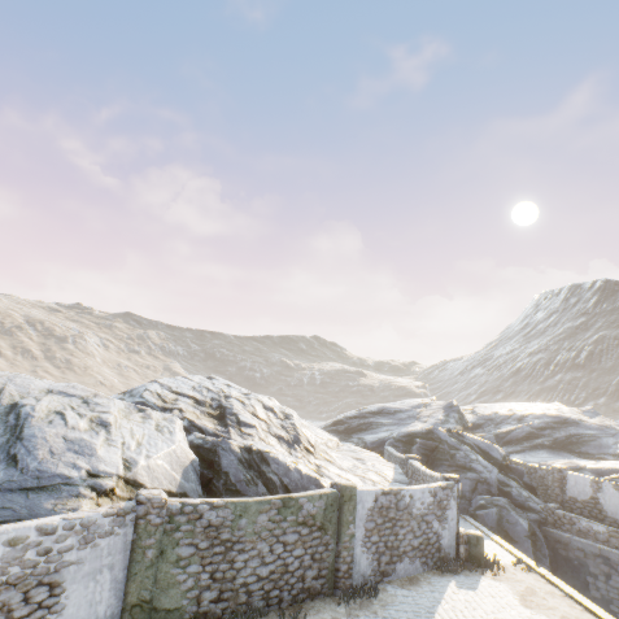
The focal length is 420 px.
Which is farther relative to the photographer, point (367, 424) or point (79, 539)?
point (367, 424)

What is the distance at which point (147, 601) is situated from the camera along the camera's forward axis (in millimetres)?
9577

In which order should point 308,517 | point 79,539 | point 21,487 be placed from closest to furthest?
1. point 79,539
2. point 21,487
3. point 308,517

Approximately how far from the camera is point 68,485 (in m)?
10.0

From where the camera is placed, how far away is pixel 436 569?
15506 millimetres

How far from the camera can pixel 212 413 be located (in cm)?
2090

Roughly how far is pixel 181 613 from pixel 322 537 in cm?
449

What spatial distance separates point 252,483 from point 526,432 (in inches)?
1082

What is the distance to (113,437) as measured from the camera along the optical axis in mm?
12491

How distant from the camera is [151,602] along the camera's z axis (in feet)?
31.6

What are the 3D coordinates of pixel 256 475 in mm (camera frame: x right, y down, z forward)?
(-1953, 6107, 14939)

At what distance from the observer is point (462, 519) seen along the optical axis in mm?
23081

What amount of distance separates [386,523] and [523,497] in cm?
1436

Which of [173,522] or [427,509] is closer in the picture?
[173,522]

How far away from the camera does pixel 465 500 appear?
2407 centimetres

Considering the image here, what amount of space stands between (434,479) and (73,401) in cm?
1504

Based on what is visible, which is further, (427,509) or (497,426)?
(497,426)

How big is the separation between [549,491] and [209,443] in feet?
67.8

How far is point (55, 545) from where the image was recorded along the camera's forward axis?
8443mm

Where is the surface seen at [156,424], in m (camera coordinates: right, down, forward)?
(-5.55, 4.25, 14.80)

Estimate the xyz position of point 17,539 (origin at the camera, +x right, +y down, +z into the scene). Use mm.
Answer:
(-5736, 4550, 7951)

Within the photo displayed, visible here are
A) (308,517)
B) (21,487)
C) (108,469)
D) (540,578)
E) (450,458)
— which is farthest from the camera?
(450,458)

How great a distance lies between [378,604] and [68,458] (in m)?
9.92
